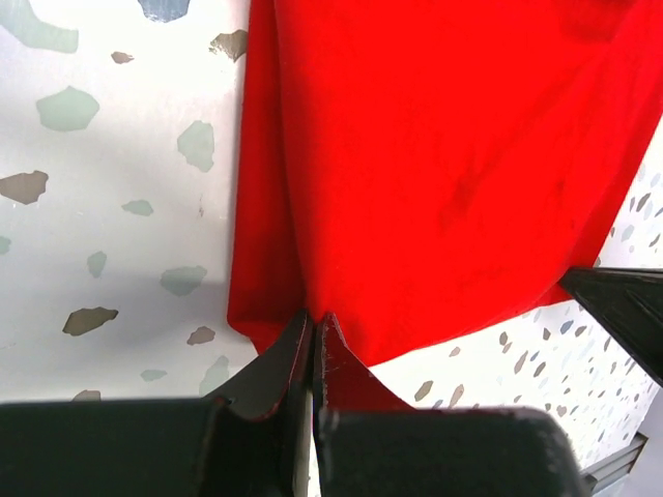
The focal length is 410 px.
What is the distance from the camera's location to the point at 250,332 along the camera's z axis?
0.15m

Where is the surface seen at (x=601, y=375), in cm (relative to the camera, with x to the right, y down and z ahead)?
(28.7, 13.5, 43.5)

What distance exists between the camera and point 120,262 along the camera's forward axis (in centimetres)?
12.7

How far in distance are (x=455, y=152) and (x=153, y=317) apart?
0.14 m

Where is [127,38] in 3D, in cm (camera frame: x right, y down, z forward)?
(-5.7, -5.7, 10.8)

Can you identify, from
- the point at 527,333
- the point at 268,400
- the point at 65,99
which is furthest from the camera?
the point at 527,333

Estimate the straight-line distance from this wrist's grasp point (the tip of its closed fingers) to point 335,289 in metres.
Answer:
0.01

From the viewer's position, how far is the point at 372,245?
0.535 feet

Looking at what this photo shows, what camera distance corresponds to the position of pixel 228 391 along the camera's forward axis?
7.7 centimetres

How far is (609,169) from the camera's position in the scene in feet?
0.78

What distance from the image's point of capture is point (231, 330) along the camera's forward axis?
158 millimetres

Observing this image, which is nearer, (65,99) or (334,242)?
(65,99)

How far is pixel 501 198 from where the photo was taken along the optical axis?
19.7 cm

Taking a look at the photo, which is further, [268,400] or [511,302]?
[511,302]

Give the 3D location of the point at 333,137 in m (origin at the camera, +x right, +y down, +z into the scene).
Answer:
(-0.002, -0.039, 0.138)

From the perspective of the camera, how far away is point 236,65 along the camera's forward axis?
125mm

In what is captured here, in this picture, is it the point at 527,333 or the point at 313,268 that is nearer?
the point at 313,268

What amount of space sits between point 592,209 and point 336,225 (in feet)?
0.60

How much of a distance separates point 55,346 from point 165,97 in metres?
0.08

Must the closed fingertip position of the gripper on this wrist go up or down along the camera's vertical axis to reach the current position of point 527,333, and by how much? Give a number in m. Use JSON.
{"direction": "down", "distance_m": 0.037}

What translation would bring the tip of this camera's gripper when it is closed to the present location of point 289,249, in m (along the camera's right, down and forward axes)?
(-0.010, -0.025, 0.004)

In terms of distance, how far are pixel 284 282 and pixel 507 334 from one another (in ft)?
0.64

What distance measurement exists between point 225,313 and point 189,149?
62mm

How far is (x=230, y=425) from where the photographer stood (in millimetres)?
40

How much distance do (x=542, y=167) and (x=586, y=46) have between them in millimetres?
59

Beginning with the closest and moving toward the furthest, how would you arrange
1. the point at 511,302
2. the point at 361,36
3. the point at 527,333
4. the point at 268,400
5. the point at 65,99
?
the point at 268,400 → the point at 65,99 → the point at 361,36 → the point at 511,302 → the point at 527,333

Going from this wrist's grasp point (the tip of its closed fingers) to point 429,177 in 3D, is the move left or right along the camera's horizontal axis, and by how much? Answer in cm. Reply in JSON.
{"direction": "right", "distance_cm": 4.7}
